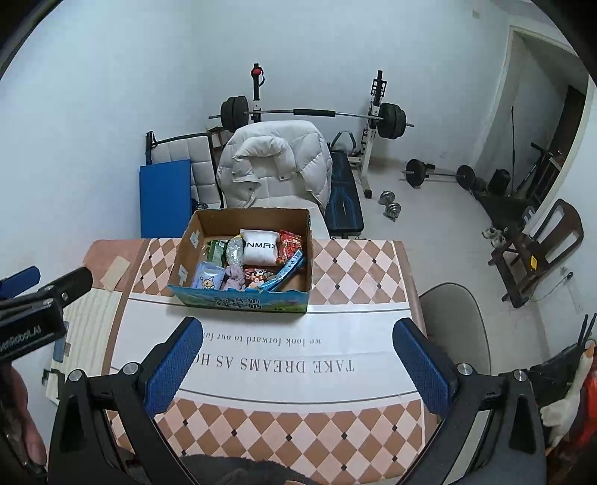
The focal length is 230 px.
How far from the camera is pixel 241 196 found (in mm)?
1180

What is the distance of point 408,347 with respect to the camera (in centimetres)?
9.1

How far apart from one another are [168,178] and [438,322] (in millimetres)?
1281

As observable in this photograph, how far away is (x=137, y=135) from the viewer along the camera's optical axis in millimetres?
863

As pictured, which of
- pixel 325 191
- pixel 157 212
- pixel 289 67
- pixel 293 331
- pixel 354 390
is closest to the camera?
pixel 354 390

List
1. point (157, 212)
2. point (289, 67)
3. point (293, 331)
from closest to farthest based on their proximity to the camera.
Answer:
point (293, 331), point (157, 212), point (289, 67)

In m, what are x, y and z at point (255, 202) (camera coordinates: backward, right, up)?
(-1.224, -0.229, 0.281)

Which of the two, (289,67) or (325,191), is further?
(289,67)

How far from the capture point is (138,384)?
0.058m

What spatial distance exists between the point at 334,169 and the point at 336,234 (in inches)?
26.28

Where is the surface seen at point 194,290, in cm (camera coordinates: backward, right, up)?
(-47.2, -22.9, -8.3)

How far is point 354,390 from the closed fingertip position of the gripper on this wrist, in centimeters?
42.4

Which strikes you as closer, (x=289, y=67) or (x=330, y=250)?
(x=330, y=250)

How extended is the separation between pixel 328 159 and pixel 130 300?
1088 millimetres

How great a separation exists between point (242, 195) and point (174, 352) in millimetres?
1174

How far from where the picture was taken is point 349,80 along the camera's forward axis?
61.33 inches

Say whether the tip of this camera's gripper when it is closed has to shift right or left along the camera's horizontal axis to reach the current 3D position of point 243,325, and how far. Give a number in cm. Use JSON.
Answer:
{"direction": "left", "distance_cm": 13.3}

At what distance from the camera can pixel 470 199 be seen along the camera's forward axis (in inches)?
80.23

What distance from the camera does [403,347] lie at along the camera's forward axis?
0.313 ft

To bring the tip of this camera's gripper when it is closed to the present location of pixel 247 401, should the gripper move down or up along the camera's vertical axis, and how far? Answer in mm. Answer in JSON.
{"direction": "down", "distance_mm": 287}

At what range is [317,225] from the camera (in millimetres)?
1136

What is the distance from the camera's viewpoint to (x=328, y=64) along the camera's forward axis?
144.6 cm

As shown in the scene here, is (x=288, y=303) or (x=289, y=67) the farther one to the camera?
(x=289, y=67)

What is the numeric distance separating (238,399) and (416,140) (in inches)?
101.19

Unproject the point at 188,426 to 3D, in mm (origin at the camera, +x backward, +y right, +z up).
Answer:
(-364, -245, -391)

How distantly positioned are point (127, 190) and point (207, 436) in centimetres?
110.0

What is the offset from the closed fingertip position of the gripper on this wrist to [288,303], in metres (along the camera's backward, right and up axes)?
(-0.378, -0.022, -0.076)
